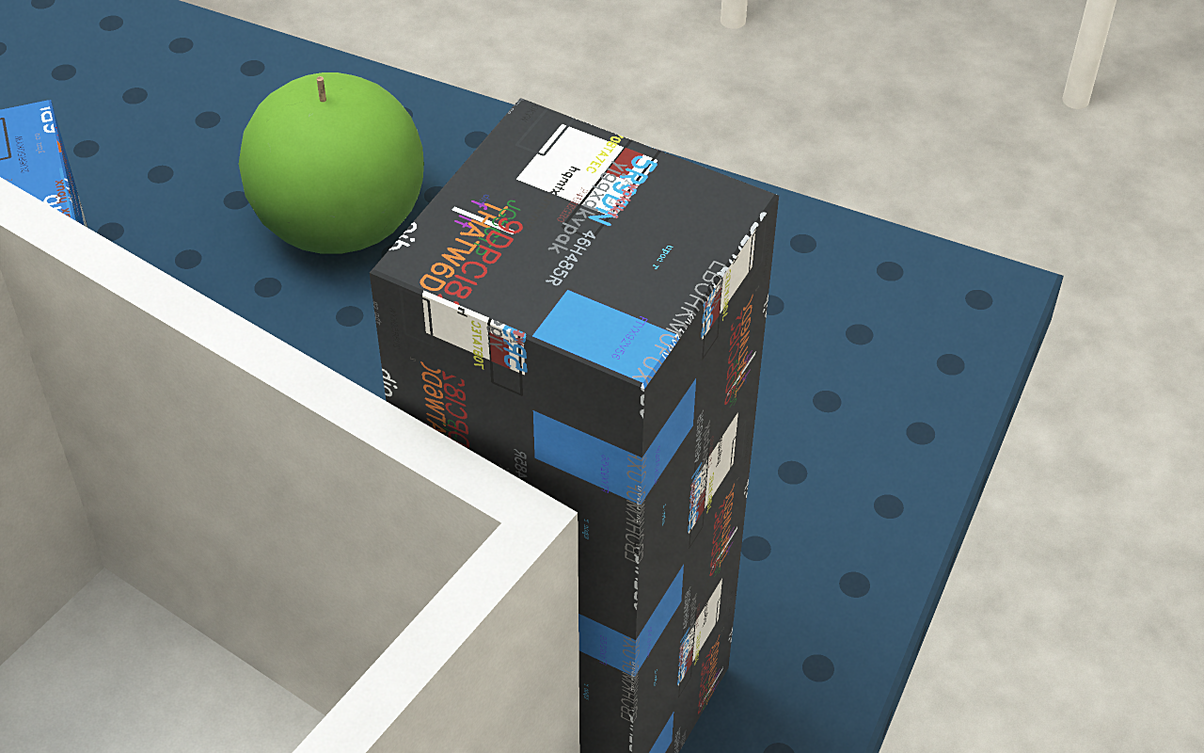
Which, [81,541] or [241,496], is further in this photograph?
[81,541]

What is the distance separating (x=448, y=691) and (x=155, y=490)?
170mm

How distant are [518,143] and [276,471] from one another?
0.112 meters

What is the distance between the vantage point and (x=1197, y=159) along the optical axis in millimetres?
1938

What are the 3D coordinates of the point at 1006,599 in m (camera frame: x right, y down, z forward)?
(0.342, 0.188, 1.591)

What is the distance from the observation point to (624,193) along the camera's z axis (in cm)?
44.6

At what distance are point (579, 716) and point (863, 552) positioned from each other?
149 mm

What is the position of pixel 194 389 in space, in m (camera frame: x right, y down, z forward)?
(-0.107, 0.003, 0.494)

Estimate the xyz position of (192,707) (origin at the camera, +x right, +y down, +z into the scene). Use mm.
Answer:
(-130, 105, 597)

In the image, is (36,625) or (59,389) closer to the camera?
(59,389)

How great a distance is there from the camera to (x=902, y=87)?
6.588ft

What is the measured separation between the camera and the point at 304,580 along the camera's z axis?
53.3 cm

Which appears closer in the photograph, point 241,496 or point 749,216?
point 749,216

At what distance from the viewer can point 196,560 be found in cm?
57.5

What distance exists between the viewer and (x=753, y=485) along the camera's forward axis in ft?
2.159

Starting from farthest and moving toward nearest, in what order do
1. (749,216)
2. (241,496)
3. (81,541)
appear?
(81,541)
(241,496)
(749,216)

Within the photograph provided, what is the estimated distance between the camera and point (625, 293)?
16.73 inches

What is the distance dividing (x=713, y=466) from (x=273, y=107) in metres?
0.282

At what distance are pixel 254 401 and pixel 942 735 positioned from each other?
1127 mm

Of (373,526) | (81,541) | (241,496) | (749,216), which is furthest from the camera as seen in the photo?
(81,541)

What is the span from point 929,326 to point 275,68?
29.9 cm

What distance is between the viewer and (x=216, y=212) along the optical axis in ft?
2.438

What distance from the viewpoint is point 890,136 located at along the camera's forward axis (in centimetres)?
195.8
